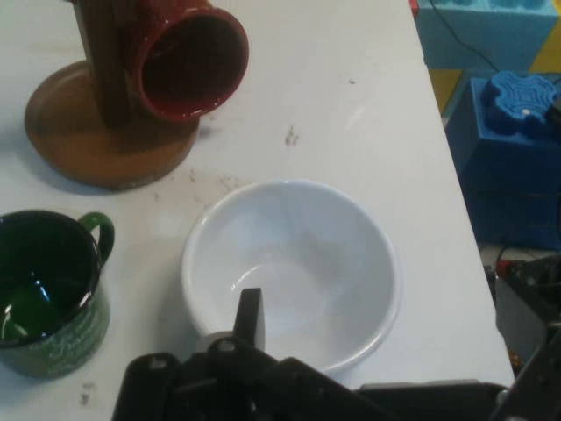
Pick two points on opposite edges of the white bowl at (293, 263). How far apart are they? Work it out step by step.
Actual size ≈ 13.9 cm
Edges: (188, 238), (397, 300)
Apparent size = sqrt((397 - 188)^2 + (300 - 238)^2) = 218 px
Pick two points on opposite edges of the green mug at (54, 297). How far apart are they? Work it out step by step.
Actual size ≈ 10.7 cm
Edges: (54, 212), (54, 377)
Apparent size = 377 - 212 = 165 px
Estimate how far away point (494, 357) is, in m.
0.400
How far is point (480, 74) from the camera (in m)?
1.227
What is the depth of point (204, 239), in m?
0.352
